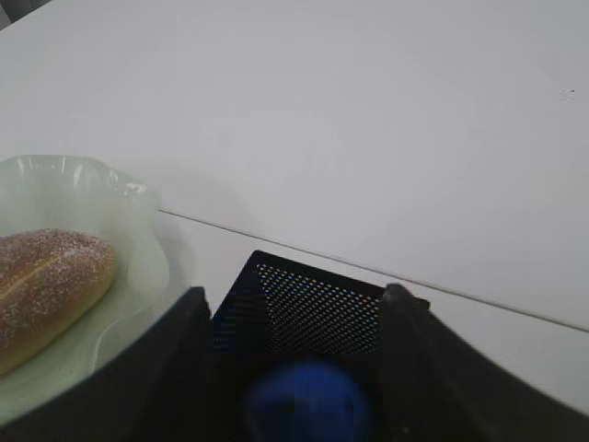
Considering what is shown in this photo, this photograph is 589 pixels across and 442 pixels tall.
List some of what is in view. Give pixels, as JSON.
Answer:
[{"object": "blurred blue pencil sharpener", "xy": [309, 405]}]

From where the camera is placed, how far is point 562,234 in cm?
30.5

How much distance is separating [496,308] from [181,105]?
34.6 cm

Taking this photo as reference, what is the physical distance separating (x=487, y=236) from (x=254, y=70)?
309mm

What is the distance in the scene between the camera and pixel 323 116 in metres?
0.427

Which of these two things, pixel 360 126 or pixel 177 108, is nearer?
pixel 360 126

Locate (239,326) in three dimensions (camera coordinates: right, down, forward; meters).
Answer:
(-0.023, 0.050, 0.183)

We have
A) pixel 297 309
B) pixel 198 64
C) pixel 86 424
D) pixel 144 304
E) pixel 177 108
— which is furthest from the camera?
pixel 198 64

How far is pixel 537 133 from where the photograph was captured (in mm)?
379

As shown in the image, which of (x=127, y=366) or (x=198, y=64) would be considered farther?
(x=198, y=64)

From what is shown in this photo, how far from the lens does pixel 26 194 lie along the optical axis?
332mm

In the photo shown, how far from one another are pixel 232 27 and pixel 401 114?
0.281 m

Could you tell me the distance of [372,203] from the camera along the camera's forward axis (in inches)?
13.51

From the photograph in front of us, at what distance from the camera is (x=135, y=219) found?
0.298 m

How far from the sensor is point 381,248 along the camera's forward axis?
0.313 metres

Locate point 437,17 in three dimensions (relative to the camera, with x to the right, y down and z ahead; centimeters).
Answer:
(16.9, -22.0, 54.1)

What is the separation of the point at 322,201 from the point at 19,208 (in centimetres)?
22.3

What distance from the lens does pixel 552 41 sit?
47.7cm
